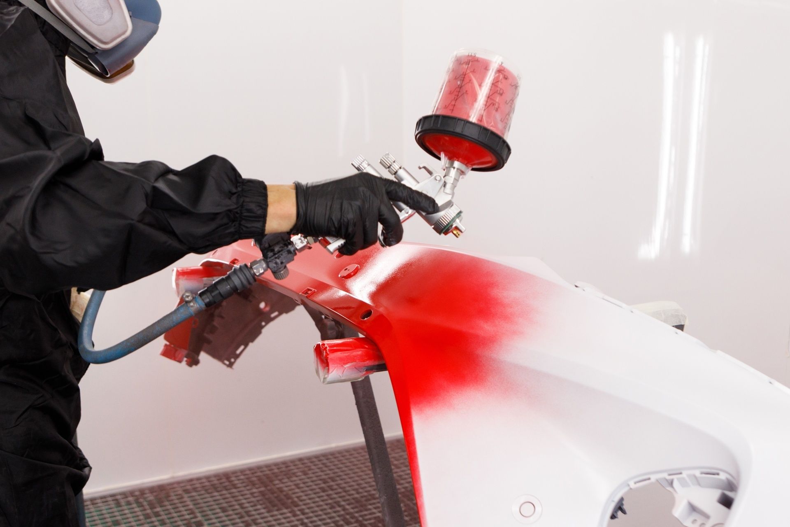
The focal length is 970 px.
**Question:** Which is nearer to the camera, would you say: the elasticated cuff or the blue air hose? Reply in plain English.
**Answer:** Going with the elasticated cuff.

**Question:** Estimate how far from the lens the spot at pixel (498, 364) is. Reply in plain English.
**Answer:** The camera is 112.7 cm from the spot at pixel (498, 364).

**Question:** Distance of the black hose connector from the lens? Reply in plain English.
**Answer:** Roughly 124.3 cm from the viewpoint.

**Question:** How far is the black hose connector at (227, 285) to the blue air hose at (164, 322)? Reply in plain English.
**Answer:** It comes to 11.3 cm.

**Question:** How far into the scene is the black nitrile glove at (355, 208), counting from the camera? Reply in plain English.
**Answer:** The black nitrile glove at (355, 208) sits about 113.2 cm away.

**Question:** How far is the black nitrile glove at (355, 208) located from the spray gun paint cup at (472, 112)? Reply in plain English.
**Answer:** Looks like 19.0 cm.

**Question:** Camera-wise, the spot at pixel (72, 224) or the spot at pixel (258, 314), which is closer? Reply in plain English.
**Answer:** The spot at pixel (72, 224) is the nearer one.

